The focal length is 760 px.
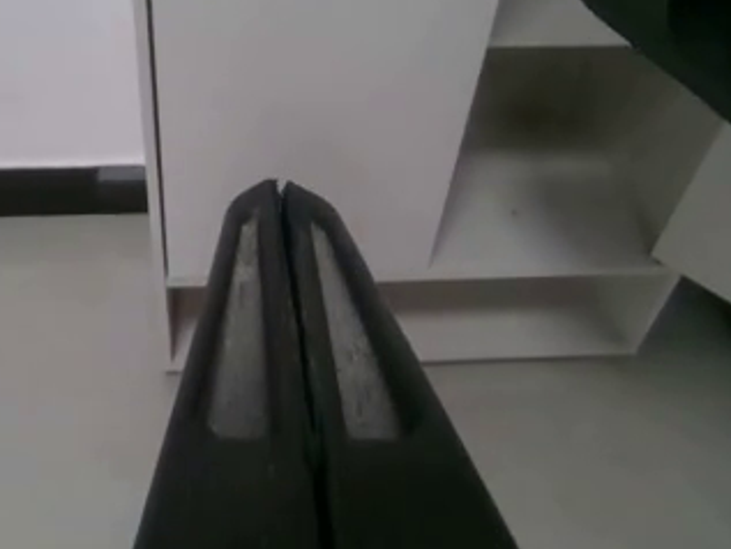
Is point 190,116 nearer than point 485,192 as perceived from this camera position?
Yes

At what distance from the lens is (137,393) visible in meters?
0.800

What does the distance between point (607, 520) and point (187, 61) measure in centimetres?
61.2

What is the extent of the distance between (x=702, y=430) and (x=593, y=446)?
0.437 feet

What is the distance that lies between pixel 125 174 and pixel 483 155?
44.1cm

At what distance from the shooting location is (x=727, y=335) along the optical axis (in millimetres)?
1023

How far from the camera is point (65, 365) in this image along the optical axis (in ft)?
2.631

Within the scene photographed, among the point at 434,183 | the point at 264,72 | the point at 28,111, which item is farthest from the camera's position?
the point at 28,111

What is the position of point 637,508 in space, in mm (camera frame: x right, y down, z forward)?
(267, 236, 834)

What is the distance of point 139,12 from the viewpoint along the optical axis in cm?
50.8

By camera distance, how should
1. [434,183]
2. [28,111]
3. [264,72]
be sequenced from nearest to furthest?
[264,72], [434,183], [28,111]

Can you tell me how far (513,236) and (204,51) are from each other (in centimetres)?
41.4

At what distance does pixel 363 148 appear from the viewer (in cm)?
64.9

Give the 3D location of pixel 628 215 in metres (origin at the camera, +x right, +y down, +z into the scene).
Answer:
(0.274, -0.065, 0.870)

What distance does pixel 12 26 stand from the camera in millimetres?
770

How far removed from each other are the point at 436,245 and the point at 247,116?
0.906 feet

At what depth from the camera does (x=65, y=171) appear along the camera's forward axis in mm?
905

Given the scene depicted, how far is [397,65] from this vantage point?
598 mm

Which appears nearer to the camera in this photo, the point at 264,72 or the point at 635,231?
the point at 264,72

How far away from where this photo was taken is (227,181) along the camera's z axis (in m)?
0.636

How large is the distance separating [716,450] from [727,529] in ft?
0.309

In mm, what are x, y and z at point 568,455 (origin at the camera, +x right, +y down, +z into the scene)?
(208, 192, 863)
